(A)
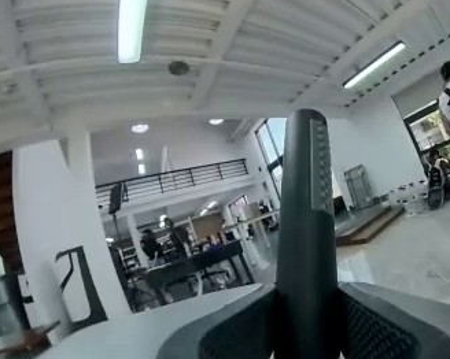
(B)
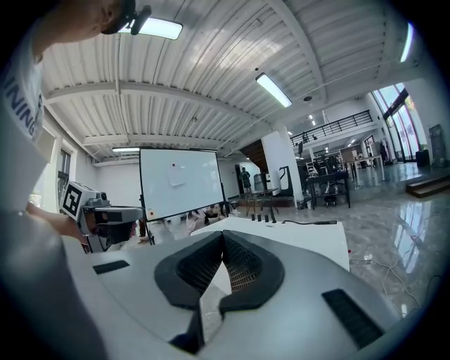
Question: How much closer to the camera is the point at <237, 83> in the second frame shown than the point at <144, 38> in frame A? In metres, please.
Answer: 0.30 metres

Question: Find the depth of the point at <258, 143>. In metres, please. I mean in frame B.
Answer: 4.61 metres

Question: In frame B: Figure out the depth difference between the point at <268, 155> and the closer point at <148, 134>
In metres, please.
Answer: 1.27 metres

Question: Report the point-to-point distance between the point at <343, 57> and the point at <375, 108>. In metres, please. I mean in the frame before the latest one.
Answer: 2.19 metres

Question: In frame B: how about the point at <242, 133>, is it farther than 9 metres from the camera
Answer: No

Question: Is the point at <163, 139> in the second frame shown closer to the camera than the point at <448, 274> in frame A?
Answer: No

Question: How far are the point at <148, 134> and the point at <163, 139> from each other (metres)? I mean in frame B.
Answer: 0.50 metres

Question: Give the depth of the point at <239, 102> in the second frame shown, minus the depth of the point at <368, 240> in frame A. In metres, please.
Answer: -0.49 metres

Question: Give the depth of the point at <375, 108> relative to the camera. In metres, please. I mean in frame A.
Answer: 3.87 metres

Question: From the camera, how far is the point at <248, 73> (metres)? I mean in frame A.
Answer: 2.81 metres

